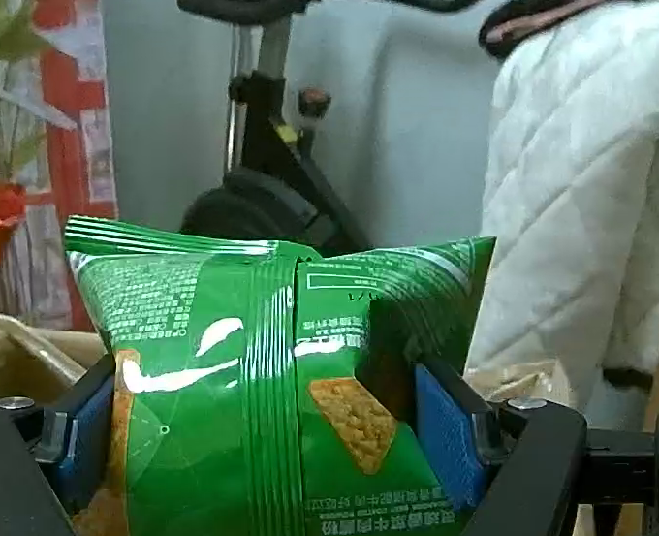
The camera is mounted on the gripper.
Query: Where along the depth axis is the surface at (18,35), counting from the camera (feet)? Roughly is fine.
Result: 3 feet
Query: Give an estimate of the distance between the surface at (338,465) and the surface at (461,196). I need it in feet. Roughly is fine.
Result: 4 feet
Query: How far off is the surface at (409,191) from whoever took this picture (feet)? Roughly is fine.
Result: 5 feet
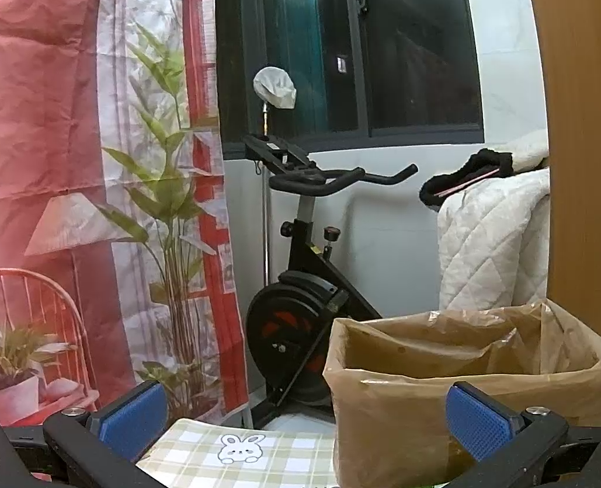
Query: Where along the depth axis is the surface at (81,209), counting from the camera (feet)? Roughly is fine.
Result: 3 feet
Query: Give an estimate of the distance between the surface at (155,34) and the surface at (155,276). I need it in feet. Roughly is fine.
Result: 2 feet
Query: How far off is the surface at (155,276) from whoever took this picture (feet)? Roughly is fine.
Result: 4 feet
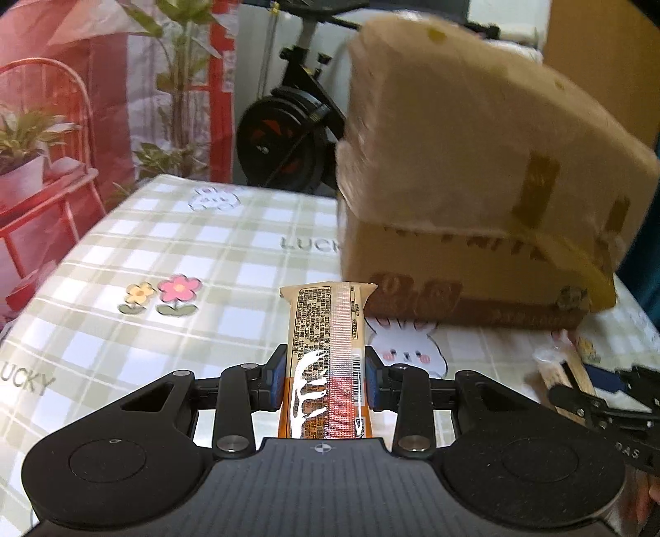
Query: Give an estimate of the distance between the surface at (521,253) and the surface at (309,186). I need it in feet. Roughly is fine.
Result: 4 feet
